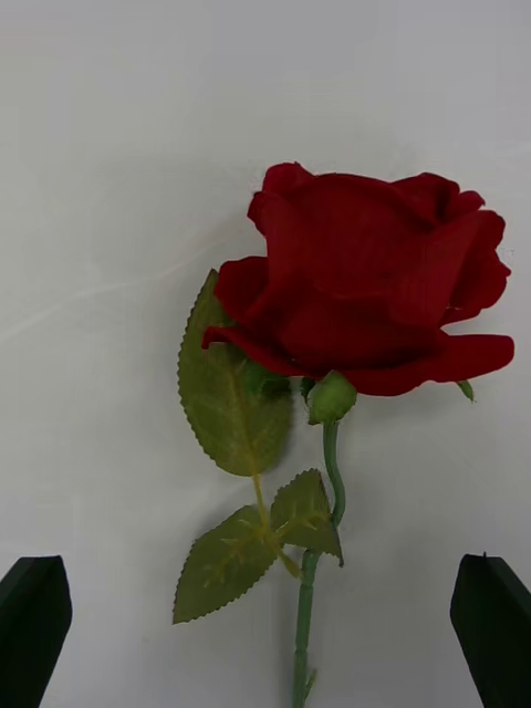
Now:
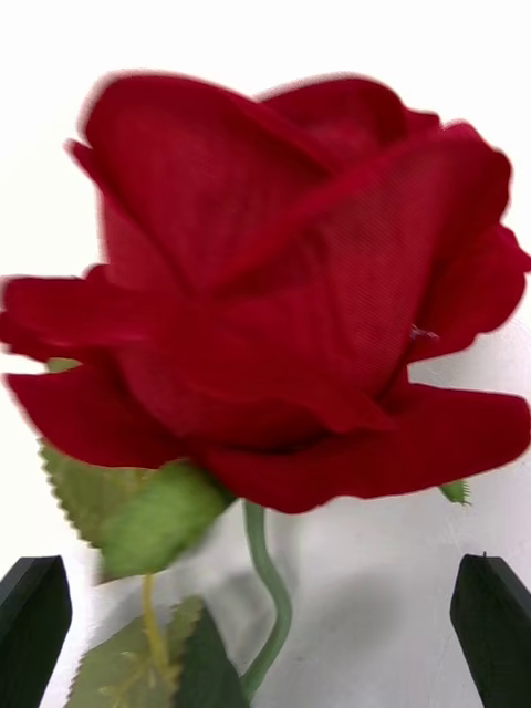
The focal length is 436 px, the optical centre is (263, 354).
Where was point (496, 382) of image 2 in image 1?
hidden
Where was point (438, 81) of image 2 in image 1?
[442, 147]
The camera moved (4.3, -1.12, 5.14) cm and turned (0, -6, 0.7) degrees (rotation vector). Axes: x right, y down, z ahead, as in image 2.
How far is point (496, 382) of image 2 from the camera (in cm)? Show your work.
Match in image 1: hidden, so can't triangulate
Depth by eye ≈ 12.5 cm
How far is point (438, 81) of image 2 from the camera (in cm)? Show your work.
Match in image 1: (442, 147)
Lens distortion: small
Corrected for the turn = (442, 147) rotated by (0, 6, -0.7) degrees = (495, 134)
Parallax in x = 495 − 438 = 57 px
Pixels from centre = 495 − 263 = 232 px
Depth = (focal length × move right − pixels from centre × move ahead) ÷ parallax = (436 × 4.3 − 232 × 5.14) ÷ 57 = (1874.8 − 1192.48) ÷ 57 = 682.32 ÷ 57 = 12.0 cm
